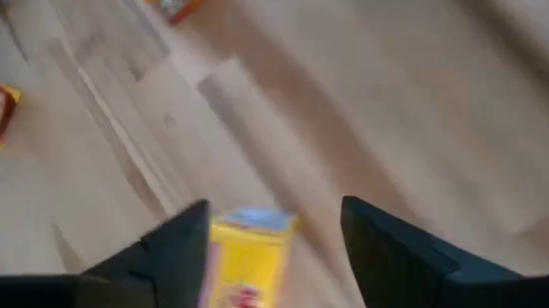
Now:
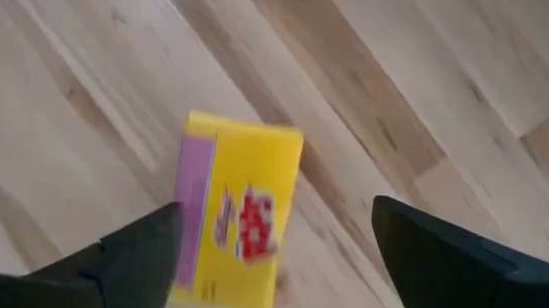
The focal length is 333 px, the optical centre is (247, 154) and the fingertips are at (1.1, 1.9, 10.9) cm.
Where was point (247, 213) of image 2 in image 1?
[243, 303]
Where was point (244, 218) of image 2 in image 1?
[241, 307]
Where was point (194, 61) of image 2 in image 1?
[226, 156]
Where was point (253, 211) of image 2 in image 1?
[247, 302]
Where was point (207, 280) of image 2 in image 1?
out of view
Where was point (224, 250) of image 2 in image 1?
out of view
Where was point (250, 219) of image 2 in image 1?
out of view
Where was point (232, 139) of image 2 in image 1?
[236, 246]
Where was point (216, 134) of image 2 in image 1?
[225, 242]
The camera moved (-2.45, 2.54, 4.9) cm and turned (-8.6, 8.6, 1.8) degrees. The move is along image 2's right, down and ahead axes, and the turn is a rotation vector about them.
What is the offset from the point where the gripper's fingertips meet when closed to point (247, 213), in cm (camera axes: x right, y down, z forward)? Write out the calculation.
In image 1: (243, 303)
Lens distortion: small
Corrected for the turn = (243, 303) rotated by (8.6, -8.6, -1.8) degrees = (198, 248)
Shift in x = 198 - 247 = -49 px
Pixels from centre = 198 - 247 = -49 px
Depth = (focal length * move right - pixels from centre * move ahead) / shift = (333 * (-2.45) - (-49) * 4.9) / (-49) = (-815.85 - (-240.1)) / (-49) = -575.75 / (-49) = 11.8 cm
Right of the camera = (x - centre x) * depth / focal length = (247 - 247) * 11.8 / 333 = 0.0 cm
Down from the camera = (y - centre y) * depth / focal length = (213 - 154) * 11.8 / 333 = 2.1 cm
Offset = (right, down, depth) - fingertips = (0.0, 2.1, 11.8) - (1.1, 1.9, 10.9) = (-1.1, 0.2, 0.9) cm
Between the fingers? maybe
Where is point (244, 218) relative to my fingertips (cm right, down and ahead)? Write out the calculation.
In image 1: (241, 307)
Lens distortion: small
Corrected for the turn = (241, 307) rotated by (8.6, -8.6, -1.8) degrees = (196, 252)
Shift in x = 196 - 244 = -48 px
Pixels from centre = 196 - 247 = -51 px
Depth = (focal length * move right - pixels from centre * move ahead) / shift = (333 * (-2.45) - (-51) * 4.9) / (-48) = (-815.85 - (-249.9)) / (-48) = -565.95 / (-48) = 11.8 cm
Right of the camera = (x - centre x) * depth / focal length = (244 - 247) * 11.8 / 333 = -0.1 cm
Down from the camera = (y - centre y) * depth / focal length = (218 - 154) * 11.8 / 333 = 2.3 cm
Offset = (right, down, depth) - fingertips = (-0.1, 2.3, 11.8) - (1.1, 1.9, 10.9) = (-1.2, 0.4, 0.9) cm
Between the fingers? maybe
